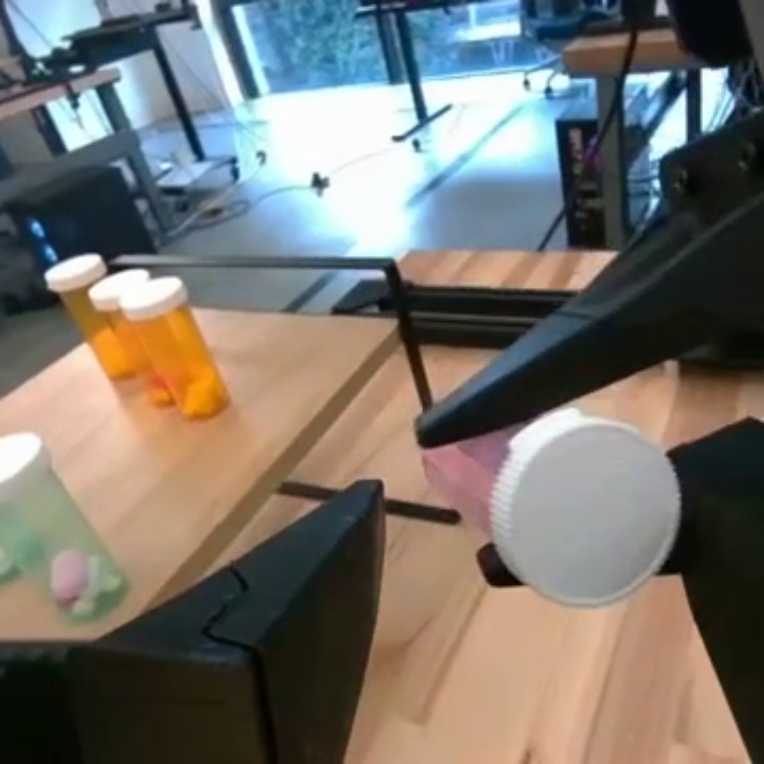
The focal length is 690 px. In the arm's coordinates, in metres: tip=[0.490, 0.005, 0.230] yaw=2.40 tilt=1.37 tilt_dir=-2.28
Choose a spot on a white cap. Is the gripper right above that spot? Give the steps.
White cap: pixel (584, 510)
Where the gripper would land: below the picture
Error right in the picture ≈ 0.007 m
Error up in the picture ≈ -0.014 m, ignoring height (the point only appears above the landing spot because of the viewpoint)
Picture right, in the arm's axes = (cos(yaw), sin(yaw)) = (cos(2.40), sin(2.40)) = (-0.737, 0.675)
Picture up, in the arm's axes = (-sin(yaw), cos(yaw)) = (-0.675, -0.737)
Move = error right · picture right + error up · picture up = 0.007 · (-0.737, 0.675) + (-0.014) · (-0.675, -0.737) = (0.004, 0.015) m
New position = tip + move = (0.490, 0.005) + (0.004, 0.015) = (0.494, 0.020) m
Length of the move = √(0.004² + 0.015²) = 0.016 m
Lined up (within 0.02 m)? 0.016 < 0.02, so yes
